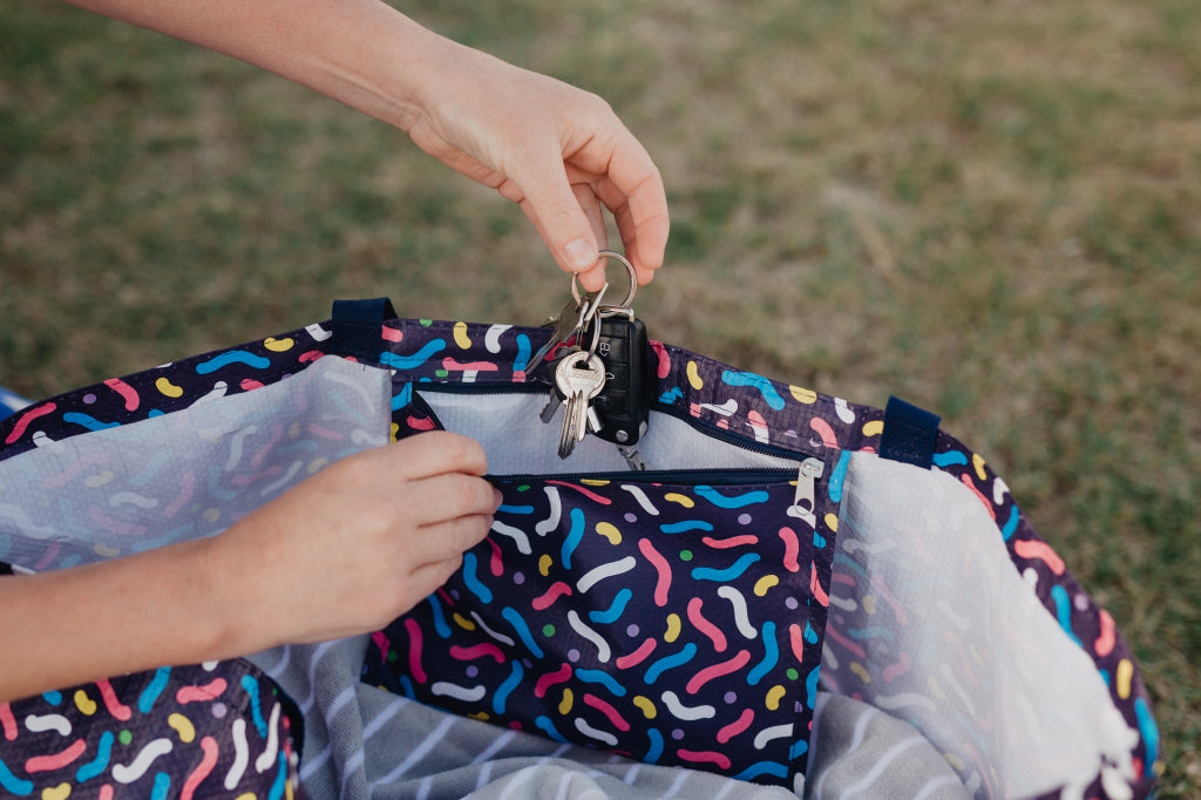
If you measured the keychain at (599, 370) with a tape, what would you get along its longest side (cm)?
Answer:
11.9
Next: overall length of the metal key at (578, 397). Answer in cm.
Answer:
5.7
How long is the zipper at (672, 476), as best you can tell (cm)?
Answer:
21.7
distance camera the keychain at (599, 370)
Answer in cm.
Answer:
60.8
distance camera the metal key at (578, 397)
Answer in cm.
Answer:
60.8
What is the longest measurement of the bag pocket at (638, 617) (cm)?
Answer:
24.9
